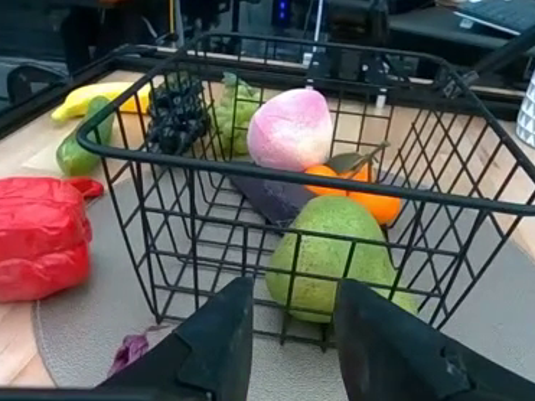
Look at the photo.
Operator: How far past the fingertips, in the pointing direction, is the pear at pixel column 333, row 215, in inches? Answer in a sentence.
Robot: The along-axis distance from the fingertips to the pear at pixel column 333, row 215 works out to 6.9 inches.
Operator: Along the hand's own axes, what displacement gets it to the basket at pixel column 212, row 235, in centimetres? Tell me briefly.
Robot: Move 4.7 centimetres left, 9.9 centimetres down and 28.1 centimetres forward.
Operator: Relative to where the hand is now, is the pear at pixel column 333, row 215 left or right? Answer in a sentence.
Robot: For alignment with the pear at pixel column 333, row 215, the direction of travel is right.
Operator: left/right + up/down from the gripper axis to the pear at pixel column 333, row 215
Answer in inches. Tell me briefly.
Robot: Move 1.5 inches right and 1.7 inches down.
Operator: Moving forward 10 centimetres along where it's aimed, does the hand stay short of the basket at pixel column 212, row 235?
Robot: Yes
